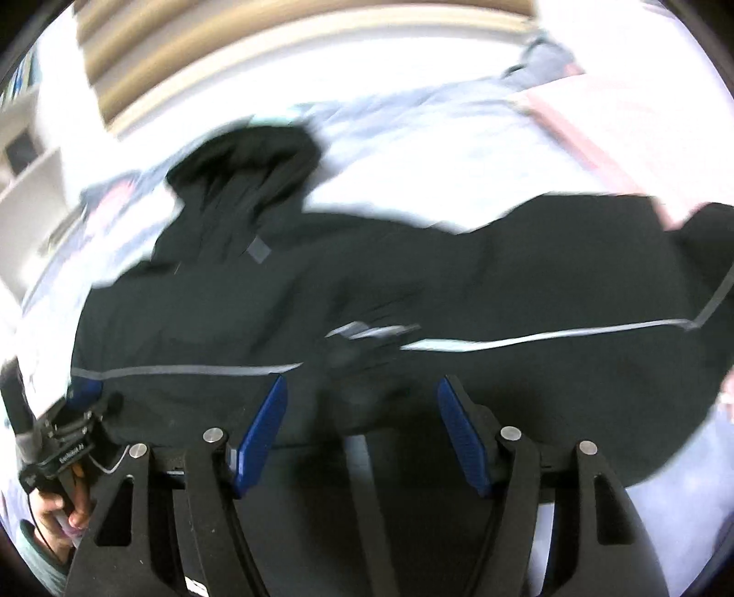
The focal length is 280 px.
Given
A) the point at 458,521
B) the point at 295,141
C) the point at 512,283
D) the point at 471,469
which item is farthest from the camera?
the point at 295,141

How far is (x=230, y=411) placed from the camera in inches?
7.08

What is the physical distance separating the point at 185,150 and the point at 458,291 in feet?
2.880

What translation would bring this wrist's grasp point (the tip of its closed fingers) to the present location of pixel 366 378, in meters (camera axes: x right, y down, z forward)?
(0.000, 0.010, 0.048)

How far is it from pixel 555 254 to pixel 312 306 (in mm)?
197

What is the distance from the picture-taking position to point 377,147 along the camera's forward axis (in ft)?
1.389

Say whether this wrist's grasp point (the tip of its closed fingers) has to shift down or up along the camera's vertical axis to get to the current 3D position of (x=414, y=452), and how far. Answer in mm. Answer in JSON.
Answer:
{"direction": "down", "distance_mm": 46}

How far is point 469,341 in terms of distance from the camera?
173mm

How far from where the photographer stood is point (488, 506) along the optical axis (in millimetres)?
111

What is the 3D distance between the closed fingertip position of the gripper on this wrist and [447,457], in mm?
66

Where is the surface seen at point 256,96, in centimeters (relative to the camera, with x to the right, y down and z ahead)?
(-31.1, -59.9, 60.4)

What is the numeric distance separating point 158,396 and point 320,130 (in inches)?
22.18

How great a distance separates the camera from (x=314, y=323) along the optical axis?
21.5 cm

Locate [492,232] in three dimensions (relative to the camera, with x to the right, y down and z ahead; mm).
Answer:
(117, -67, 233)

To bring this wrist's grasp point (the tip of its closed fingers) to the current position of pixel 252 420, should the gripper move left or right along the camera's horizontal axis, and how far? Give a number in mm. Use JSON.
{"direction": "left", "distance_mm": 38}

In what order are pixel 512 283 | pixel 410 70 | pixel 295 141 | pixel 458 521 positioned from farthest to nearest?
pixel 410 70
pixel 295 141
pixel 512 283
pixel 458 521

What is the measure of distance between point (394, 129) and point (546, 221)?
1.256ft

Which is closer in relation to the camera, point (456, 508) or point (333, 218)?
point (456, 508)

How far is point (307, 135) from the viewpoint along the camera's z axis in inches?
13.03

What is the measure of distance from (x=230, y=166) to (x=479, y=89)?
1.991ft

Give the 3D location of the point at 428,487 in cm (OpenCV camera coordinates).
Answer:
(3.5, 9.9, 12.9)

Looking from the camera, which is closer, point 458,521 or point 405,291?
point 458,521

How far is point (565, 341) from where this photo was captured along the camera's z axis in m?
0.146

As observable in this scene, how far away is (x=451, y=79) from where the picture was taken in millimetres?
581

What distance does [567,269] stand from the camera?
0.167m

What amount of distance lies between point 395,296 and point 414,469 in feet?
0.406

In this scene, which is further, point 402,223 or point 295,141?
point 295,141
